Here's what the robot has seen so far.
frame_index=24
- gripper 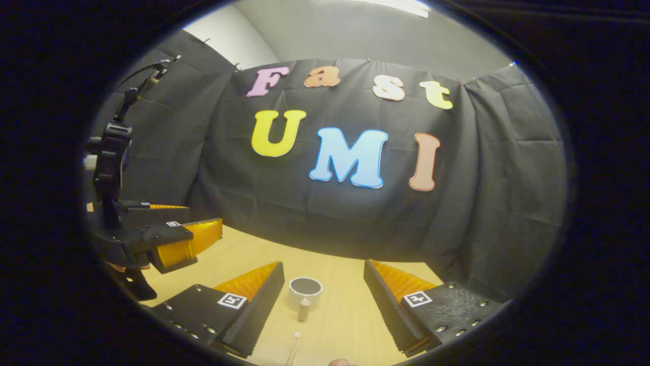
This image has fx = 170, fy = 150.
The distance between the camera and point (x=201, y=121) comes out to 82.7 cm.
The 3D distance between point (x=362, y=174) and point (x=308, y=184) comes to 25.7 cm.
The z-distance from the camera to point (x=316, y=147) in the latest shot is 75.1 cm.
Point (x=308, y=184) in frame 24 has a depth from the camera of 76.0 cm.
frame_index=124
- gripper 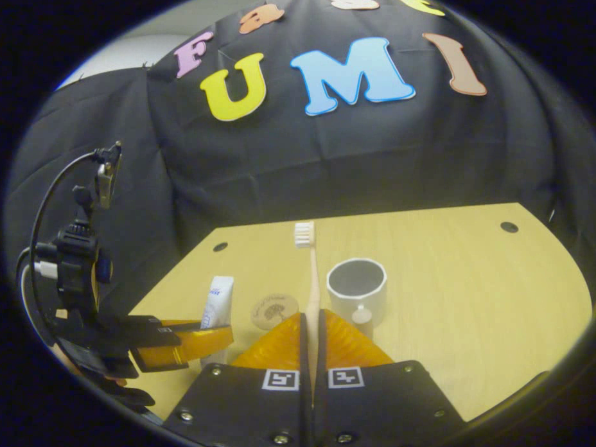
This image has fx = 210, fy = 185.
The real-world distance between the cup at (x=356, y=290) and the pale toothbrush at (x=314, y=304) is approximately 15.0 cm.
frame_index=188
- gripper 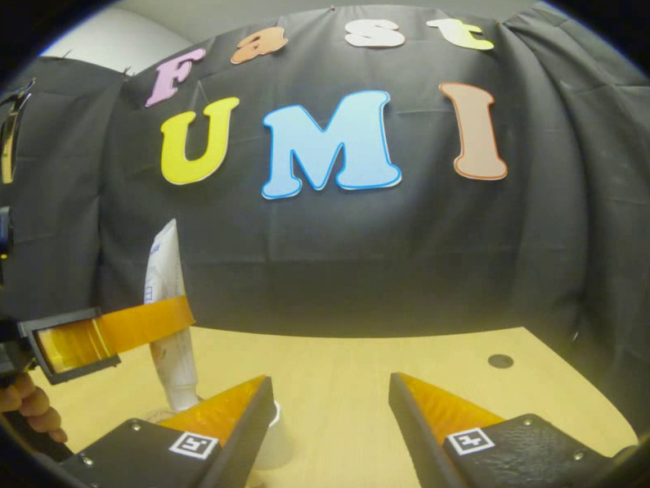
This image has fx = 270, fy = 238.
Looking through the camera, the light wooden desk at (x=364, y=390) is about 33.4 cm away.
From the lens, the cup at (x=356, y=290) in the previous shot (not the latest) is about 27.5 cm away.
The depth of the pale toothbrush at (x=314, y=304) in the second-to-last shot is 14.9 cm.
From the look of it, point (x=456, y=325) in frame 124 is 19.3 cm from the camera.
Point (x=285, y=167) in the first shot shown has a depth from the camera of 78.4 cm.
